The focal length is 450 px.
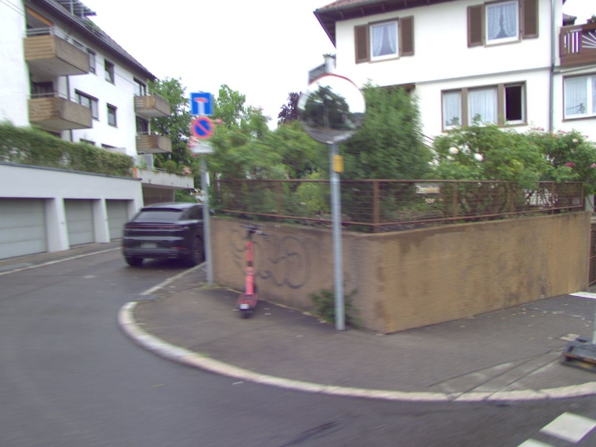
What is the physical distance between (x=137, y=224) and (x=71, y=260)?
3921mm

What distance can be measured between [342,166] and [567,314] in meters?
4.78

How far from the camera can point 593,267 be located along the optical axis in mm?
12084

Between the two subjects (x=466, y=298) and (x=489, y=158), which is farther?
(x=489, y=158)

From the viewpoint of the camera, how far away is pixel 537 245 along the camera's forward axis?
358 inches

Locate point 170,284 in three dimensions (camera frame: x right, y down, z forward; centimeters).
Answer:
(-250, 115, 874)

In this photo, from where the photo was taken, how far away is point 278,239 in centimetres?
736

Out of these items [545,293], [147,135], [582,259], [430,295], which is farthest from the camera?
[147,135]

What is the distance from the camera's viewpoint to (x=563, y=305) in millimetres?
8642

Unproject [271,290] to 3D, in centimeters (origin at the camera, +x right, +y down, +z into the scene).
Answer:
(-45, 108, 756)

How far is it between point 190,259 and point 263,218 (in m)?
4.40

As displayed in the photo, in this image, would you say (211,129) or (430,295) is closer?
(430,295)

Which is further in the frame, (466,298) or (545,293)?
(545,293)

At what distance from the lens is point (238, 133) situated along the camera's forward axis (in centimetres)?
832

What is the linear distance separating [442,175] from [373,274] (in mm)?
2806

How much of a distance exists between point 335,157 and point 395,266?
156 cm

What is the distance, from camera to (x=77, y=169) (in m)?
19.3

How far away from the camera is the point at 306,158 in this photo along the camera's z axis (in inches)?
328

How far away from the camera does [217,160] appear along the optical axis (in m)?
8.28

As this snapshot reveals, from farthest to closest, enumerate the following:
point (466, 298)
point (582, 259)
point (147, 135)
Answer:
1. point (147, 135)
2. point (582, 259)
3. point (466, 298)

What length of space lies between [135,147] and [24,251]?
1704 centimetres

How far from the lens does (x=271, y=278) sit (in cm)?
756

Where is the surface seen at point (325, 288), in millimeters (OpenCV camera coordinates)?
(393, 904, 6589)
